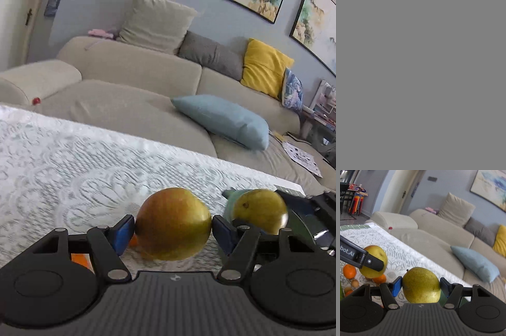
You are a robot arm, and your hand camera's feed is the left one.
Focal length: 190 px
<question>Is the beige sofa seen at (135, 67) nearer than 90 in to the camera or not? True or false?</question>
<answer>True</answer>
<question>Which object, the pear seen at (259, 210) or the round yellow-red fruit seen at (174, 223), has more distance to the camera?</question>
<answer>The pear is further away.</answer>
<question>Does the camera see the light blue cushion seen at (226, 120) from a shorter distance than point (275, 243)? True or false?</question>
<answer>False</answer>
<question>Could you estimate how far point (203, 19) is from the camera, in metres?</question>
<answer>The camera is 1.083 m from point (203, 19).</answer>
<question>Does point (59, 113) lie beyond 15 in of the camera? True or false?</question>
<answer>True</answer>
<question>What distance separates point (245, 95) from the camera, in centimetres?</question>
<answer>Point (245, 95) sits about 122.8 cm away.</answer>
